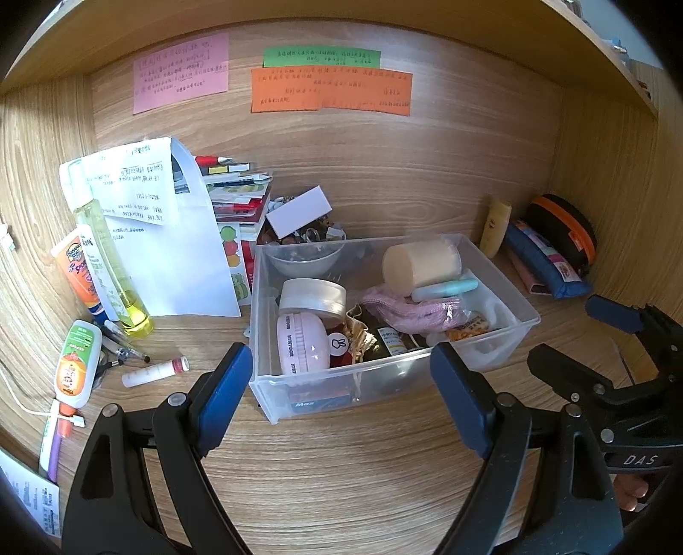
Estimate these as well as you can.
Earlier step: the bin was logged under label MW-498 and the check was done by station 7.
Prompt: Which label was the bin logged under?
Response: MW-498

Prompt: Work out how far the bowl at (299, 256) is from the camera's viewpoint. Roughly is fine.
Response: Roughly 29 centimetres

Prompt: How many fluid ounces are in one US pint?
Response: 16 fluid ounces

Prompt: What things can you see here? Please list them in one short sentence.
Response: I can see a clear plastic bin, bottles, a glue-like bottle with an orange cap, papers, sticky notes, pouches, and black and blue gripper fingers.

Prompt: Does the point at (421, 265) lie beyond 10 centimetres of the camera? (Y/N)
Response: Y

Prompt: Say the depth of the lip balm at (154, 372). Roughly is fine.
Response: Roughly 20 centimetres

Prompt: For the log: distance between the bowl at (299, 256) and the surface at (336, 473)? Roughly is fine.
Response: Roughly 22 centimetres

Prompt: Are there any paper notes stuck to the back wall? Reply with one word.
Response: Yes

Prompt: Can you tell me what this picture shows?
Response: A clear plastic bin full of small items sits on a wooden surface inside a wood-panelled space, with black gripper fingers in the foreground and assorted bottles, papers and pouches around it.

